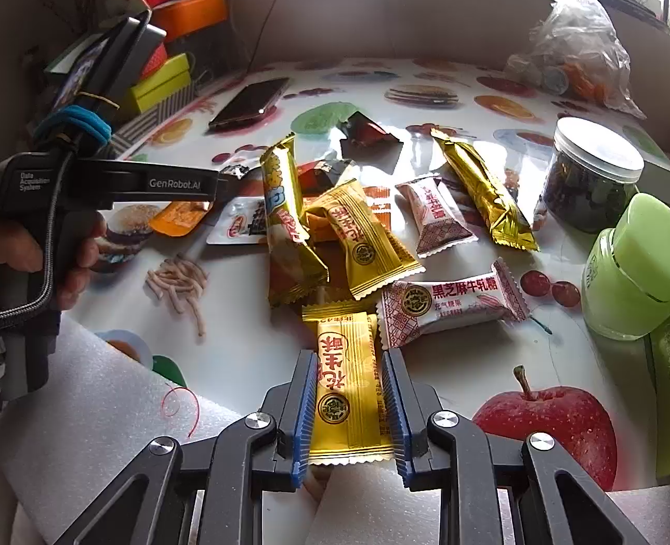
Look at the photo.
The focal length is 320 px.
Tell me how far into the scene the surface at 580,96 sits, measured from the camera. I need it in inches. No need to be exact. Close to 13 in.
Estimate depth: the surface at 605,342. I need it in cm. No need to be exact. About 12 cm.
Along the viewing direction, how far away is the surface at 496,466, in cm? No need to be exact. 6 cm.
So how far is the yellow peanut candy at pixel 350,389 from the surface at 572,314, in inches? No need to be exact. Best guess: 5 in.
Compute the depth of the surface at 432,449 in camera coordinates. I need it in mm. I'd say 69 mm.
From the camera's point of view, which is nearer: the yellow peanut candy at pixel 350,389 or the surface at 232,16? It's the yellow peanut candy at pixel 350,389.
